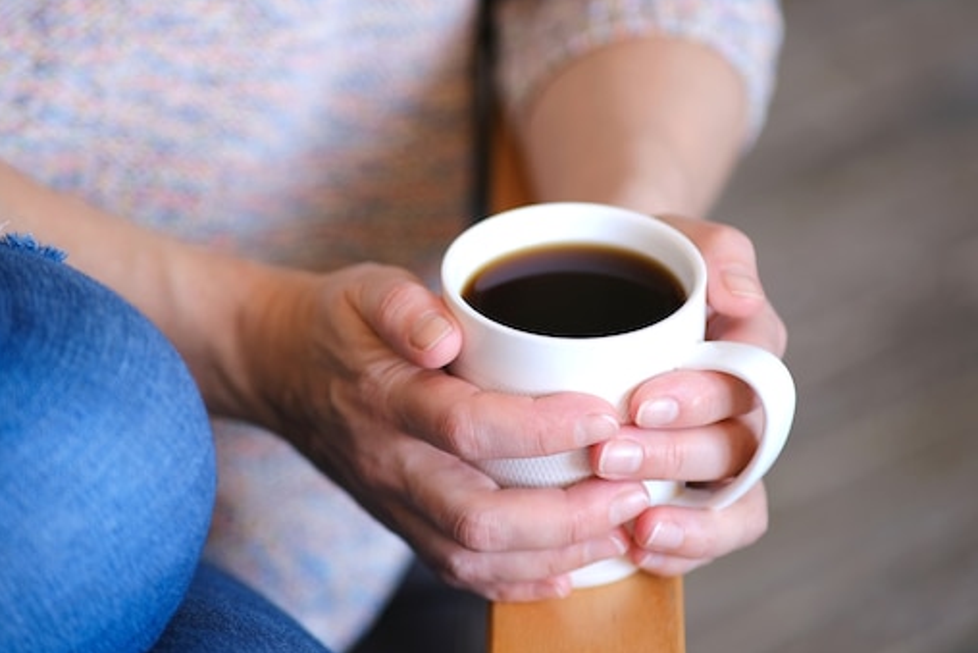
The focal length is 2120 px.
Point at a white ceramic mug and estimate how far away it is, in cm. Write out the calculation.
Position in the image: (603, 353)
Edge pixels: (464, 234), (765, 472)
Apparent size = √((765 − 464)² + (472 − 234)²) = 384 px
Physical size ≈ 12.2 cm
Distance = focal length × physical size ÷ apparent size = 2120 × 12.2 ÷ 384 = 67.4 cm
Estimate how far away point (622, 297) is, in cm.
70.9
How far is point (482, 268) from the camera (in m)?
0.72
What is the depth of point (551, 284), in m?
0.72
